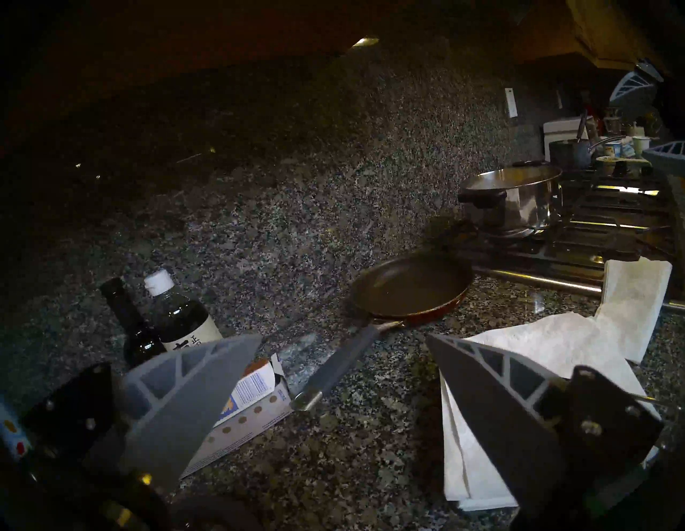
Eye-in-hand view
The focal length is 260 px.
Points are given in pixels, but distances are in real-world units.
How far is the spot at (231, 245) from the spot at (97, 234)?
19.5cm.
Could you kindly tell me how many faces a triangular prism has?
A triangular prism has five faces.
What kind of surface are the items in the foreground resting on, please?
They are resting on a dark, speckled, granite-like countertop.
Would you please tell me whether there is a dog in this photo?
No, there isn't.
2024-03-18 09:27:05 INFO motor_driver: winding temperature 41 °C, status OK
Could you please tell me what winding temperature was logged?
41 °C
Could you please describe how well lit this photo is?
The photo is dimly lit, with very dark areas around the edges and upper left.
